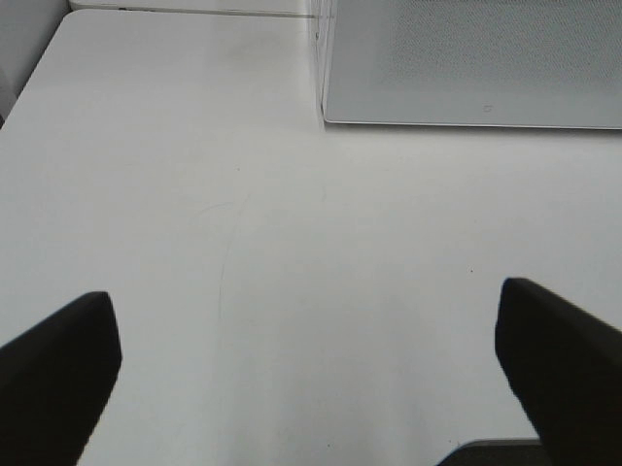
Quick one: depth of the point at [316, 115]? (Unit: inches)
22.5
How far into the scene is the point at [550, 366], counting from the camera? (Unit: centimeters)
10.0
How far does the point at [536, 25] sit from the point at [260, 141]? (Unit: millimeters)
298
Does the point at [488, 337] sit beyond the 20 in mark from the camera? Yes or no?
No.
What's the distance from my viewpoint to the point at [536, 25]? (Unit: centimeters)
46.2
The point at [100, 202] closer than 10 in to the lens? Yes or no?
No.
